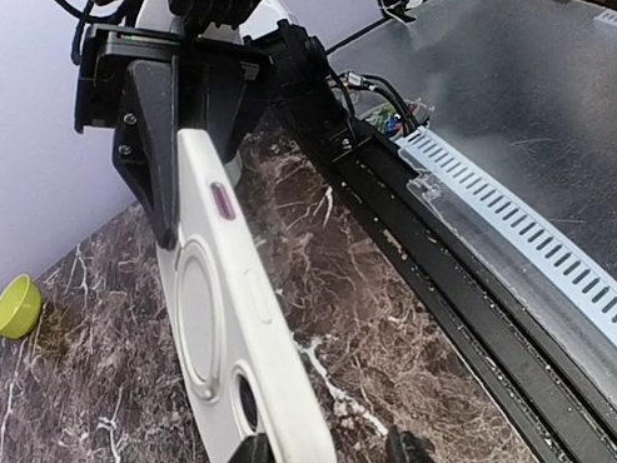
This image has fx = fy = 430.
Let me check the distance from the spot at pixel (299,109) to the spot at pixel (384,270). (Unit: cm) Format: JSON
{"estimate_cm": 24.9}
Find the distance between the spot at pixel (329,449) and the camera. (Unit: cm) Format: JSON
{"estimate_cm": 8.9}
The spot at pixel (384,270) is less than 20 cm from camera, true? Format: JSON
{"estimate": false}
